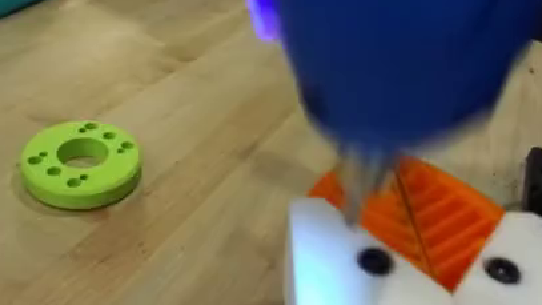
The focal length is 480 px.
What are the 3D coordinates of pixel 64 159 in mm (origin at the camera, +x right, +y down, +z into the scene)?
(-164, 5, 384)

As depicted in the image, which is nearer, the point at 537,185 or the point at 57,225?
the point at 57,225

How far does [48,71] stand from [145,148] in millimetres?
152

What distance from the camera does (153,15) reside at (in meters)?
0.634

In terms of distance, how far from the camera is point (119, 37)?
1.867 ft

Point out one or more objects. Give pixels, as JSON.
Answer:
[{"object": "white mounts", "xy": [417, 300]}, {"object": "flat green ring disc", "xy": [81, 163]}]

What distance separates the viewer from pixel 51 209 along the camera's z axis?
0.353m

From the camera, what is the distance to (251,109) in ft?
1.661

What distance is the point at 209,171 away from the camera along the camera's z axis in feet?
1.377

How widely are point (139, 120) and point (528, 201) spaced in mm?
366

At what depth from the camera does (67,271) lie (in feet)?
1.040

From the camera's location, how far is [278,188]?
1.379 ft

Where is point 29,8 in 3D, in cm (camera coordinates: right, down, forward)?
(-29.1, -17.3, 58.0)

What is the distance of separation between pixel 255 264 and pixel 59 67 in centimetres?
30.4

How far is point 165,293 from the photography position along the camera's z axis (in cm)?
31.8

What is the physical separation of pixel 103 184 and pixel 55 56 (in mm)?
226

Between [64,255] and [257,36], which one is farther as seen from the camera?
[257,36]

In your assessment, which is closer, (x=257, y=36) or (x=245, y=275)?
(x=245, y=275)
